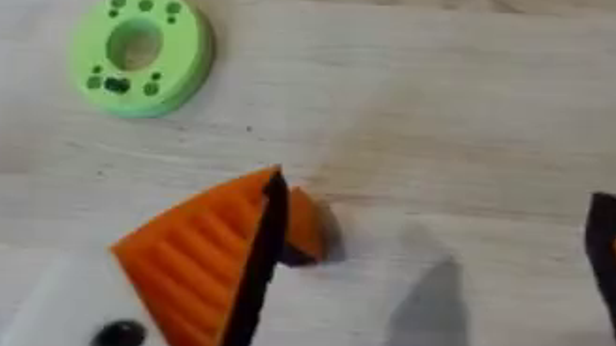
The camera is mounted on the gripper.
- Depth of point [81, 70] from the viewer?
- 47.1 cm
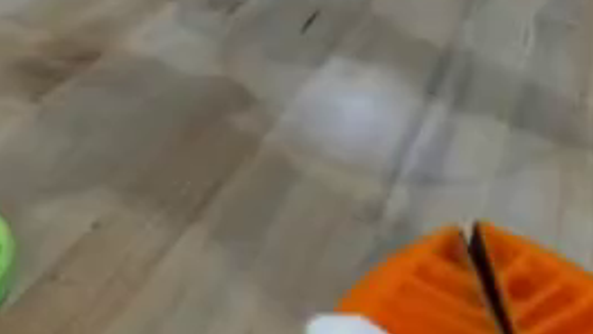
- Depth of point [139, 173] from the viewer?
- 46.9 cm
